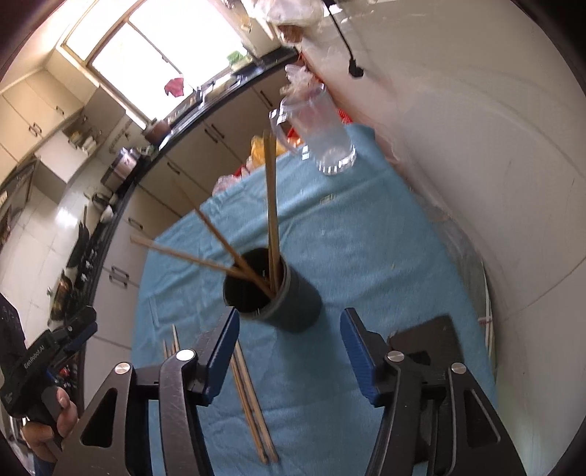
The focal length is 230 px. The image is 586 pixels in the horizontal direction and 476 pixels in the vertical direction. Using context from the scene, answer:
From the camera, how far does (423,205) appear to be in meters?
0.46

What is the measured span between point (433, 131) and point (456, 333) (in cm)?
33.6

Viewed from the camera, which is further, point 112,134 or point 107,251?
point 112,134

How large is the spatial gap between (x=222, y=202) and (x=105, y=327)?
97.8 cm

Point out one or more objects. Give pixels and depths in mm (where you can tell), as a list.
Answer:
- dark holder (293, 304): 229 mm
- clear glass mug (322, 135)

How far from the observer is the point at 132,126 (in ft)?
4.62

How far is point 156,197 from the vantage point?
1519mm

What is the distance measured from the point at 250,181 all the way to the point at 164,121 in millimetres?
1633

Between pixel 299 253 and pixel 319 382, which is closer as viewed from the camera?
pixel 319 382

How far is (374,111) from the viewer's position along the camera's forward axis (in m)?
0.53

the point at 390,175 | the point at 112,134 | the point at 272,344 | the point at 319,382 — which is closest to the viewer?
the point at 319,382

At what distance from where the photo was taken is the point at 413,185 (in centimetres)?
56.1

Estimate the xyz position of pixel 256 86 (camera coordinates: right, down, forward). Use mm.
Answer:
(-187, -963, 1034)

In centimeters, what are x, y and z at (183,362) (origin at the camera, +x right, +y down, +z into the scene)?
(-3.9, 4.1, 7.1)

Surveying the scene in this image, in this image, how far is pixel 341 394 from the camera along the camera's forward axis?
8.59 inches

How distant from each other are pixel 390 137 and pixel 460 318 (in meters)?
0.55

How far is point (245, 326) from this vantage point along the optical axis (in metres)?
0.33

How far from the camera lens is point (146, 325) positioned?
46.7 centimetres
